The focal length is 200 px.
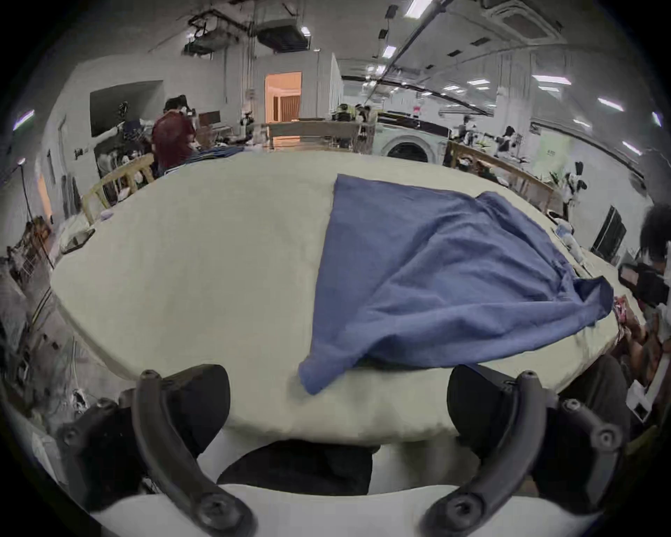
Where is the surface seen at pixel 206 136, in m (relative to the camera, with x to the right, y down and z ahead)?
(-2.714, -2.780, 2.987)

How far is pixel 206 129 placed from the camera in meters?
3.38

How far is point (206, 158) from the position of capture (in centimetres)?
76.9

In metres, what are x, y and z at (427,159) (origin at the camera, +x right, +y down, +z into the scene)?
(0.743, -0.891, 1.345)

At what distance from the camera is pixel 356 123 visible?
3.988ft

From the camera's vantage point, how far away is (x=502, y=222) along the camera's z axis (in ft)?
1.23

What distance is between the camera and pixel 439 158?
1312 millimetres

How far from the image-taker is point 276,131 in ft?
4.42

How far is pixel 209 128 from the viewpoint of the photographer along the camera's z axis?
3.45m

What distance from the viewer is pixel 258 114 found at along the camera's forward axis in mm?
4573

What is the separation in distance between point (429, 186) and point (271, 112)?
6736mm

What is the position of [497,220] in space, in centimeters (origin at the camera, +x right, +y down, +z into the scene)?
(41.2, -12.5, 38.8)

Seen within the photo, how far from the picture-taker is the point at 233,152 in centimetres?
79.8
